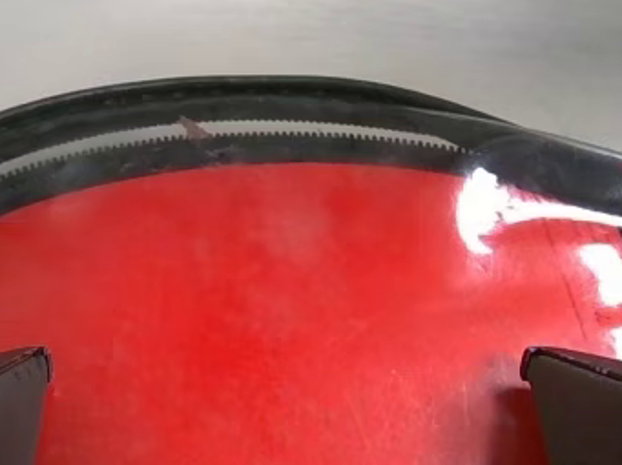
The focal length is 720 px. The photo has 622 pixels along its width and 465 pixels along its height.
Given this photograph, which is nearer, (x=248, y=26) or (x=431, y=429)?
(x=431, y=429)

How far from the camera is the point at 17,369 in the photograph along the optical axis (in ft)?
0.296

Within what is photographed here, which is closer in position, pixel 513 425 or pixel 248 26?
pixel 513 425

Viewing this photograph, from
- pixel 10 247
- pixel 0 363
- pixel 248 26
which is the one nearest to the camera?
pixel 0 363

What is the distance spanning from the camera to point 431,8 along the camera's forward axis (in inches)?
8.81

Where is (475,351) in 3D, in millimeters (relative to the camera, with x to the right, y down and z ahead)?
(25, 18, 113)

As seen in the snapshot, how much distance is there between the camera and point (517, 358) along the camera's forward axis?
0.112 m

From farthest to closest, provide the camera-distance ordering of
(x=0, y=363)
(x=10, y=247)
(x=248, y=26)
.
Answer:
(x=248, y=26)
(x=10, y=247)
(x=0, y=363)

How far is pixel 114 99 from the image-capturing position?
0.466 feet

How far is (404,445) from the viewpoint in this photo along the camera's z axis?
0.333 ft

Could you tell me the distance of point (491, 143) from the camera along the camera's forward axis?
13.8 centimetres

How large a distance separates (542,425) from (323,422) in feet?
0.099

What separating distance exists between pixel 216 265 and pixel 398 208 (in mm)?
34

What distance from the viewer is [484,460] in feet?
0.329

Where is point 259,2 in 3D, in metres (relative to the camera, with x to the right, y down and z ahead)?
(-0.016, -0.069, 0.224)

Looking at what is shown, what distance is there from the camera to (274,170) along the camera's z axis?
5.34 inches

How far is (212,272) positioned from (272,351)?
0.060 feet

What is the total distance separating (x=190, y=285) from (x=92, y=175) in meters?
0.031

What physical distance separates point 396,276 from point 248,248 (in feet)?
0.083

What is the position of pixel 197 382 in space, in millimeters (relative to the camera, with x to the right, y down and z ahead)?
(-17, 23, 107)

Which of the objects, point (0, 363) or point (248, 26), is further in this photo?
point (248, 26)

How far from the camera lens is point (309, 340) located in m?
0.113

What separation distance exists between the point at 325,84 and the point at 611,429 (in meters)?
0.088
